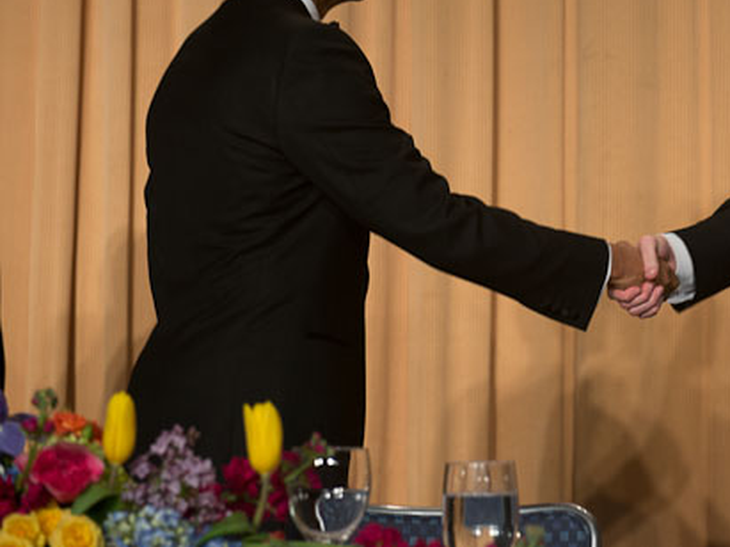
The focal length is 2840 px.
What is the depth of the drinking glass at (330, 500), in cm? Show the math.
Edges: (330, 446), (330, 543)
True size ≈ 9.8 cm
Size in pixels = 543 - 446 = 97 px
Distance from the camera = focal length · true size / size in pixels = 2840 · 9.8 / 97 = 286.9 cm
